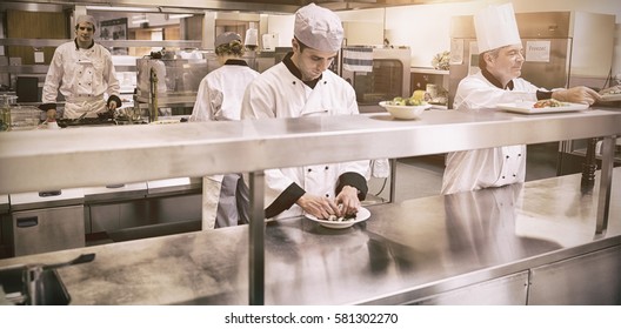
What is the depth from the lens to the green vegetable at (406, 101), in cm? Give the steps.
Opposite edges: (386, 103), (426, 102)
Real size parallel to the image plane: about 11.6 cm
Size in the image = sqrt((426 - 386)^2 + (103 - 102)^2) = 40 px
Focal length: about 580 px
Distance from the camera = focal length * real size / size in the image = 580 * 11.6 / 40 = 168.2 cm
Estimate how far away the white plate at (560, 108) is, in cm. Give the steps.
Opposite edges: (495, 108), (587, 108)
Real size parallel to the image plane: about 30.3 cm
Size in the image = 587 - 495 = 92 px
Distance from the camera = focal length * real size / size in the image = 580 * 30.3 / 92 = 191.0 cm
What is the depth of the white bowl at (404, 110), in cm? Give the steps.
Opposite edges: (379, 104), (430, 106)
Real size parallel to the image plane: about 14.5 cm
Size in the image = sqrt((430 - 379)^2 + (106 - 104)^2) = 51 px
Distance from the camera = focal length * real size / size in the image = 580 * 14.5 / 51 = 164.9 cm
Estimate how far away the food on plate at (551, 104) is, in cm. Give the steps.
Opposite edges: (533, 104), (565, 103)
Real size parallel to the image plane: about 11.0 cm
Size in the image = sqrt((565 - 533)^2 + (104 - 103)^2) = 32 px
Distance from the camera = focal length * real size / size in the image = 580 * 11.0 / 32 = 199.4 cm
